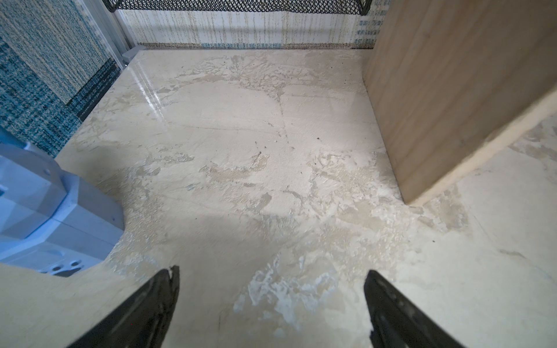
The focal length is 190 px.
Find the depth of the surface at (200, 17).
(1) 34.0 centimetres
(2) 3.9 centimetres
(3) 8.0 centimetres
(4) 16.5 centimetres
1
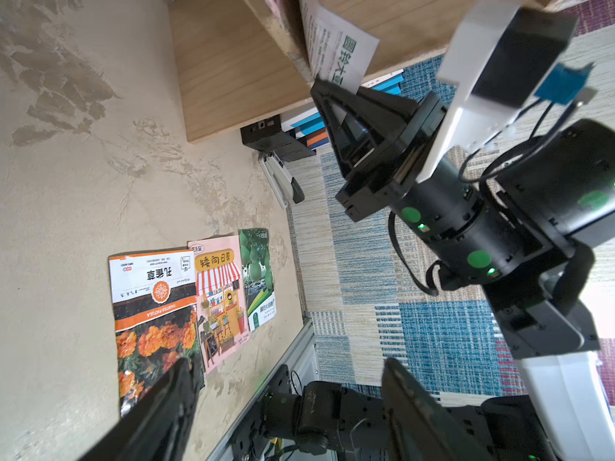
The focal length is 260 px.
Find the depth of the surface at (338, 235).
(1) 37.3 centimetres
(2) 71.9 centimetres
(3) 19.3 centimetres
2
